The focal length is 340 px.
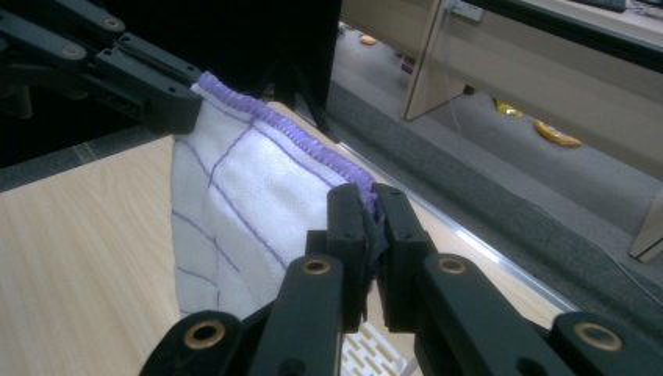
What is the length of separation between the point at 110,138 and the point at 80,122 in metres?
0.138

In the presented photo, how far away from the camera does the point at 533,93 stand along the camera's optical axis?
136.8 cm

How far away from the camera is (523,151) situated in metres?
1.754

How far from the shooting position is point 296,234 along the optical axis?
103 millimetres

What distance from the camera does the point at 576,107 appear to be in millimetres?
1278

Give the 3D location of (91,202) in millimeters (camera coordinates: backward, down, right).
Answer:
(-471, 19, -334)

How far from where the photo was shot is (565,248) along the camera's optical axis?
4.312 ft

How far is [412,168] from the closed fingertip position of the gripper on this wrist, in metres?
1.492

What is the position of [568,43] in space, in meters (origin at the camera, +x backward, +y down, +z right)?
(-1.209, -0.525, 0.857)

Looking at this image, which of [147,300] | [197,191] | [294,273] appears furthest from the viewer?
[147,300]

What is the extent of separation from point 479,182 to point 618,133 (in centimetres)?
51.4

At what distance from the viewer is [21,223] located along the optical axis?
1.434 feet

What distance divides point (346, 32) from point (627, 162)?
6.553 feet

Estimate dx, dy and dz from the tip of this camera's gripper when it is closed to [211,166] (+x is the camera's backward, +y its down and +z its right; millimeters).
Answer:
(-16, -17, -54)

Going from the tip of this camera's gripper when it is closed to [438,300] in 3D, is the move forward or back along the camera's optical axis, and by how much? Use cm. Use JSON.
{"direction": "back", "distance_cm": 5.0}

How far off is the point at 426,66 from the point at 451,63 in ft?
0.388

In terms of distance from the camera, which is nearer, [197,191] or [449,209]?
[197,191]

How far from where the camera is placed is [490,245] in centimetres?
128.8

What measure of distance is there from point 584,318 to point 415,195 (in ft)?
4.618

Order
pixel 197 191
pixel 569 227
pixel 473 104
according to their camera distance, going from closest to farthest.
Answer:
pixel 197 191 < pixel 569 227 < pixel 473 104

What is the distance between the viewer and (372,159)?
1575 millimetres

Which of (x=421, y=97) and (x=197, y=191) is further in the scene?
(x=421, y=97)

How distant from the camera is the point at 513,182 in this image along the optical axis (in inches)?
61.46

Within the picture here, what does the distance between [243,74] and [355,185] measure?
154.0cm

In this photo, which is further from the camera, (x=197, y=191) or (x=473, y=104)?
(x=473, y=104)

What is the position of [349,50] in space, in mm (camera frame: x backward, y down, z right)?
(-2374, -968, 137)

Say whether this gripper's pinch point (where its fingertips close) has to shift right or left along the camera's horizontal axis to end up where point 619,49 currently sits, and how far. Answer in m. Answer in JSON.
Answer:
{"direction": "right", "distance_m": 0.636}
